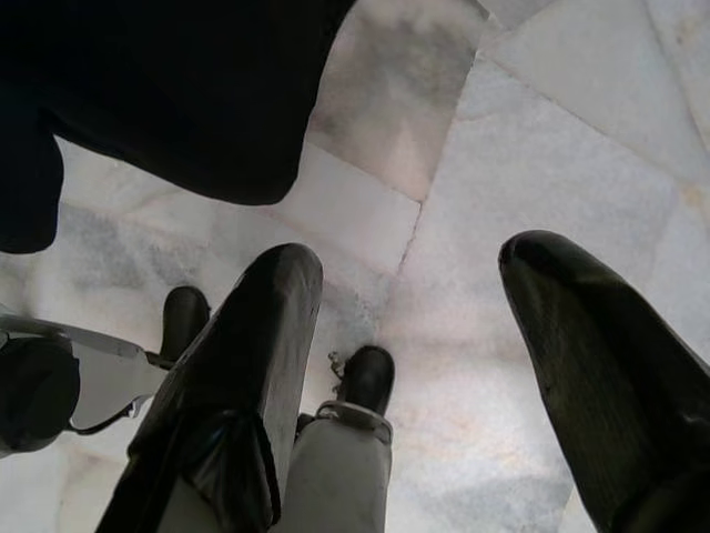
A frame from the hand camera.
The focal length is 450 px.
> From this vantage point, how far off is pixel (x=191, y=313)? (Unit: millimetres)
about 630 millimetres
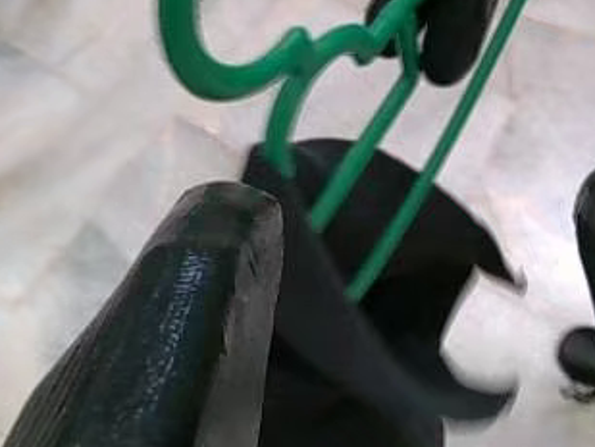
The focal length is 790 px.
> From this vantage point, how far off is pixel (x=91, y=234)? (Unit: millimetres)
about 996 millimetres
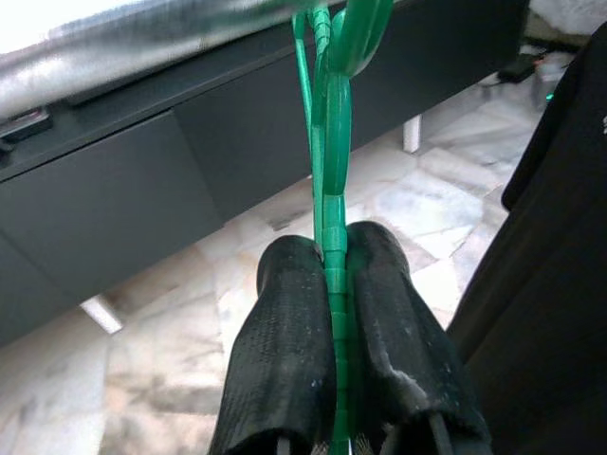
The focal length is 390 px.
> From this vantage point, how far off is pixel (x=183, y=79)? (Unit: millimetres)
about 785 millimetres
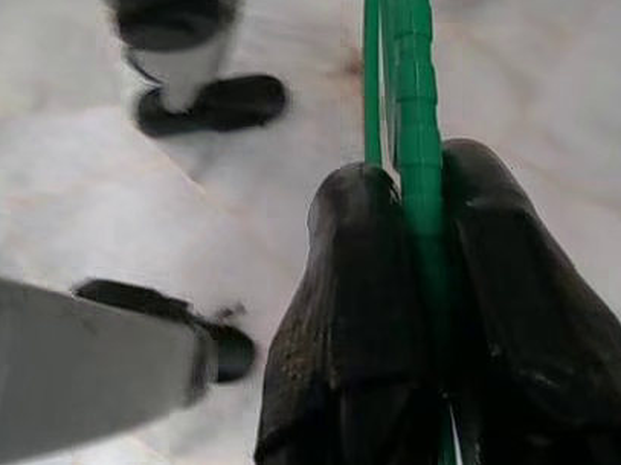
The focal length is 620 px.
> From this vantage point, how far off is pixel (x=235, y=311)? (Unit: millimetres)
about 749 millimetres
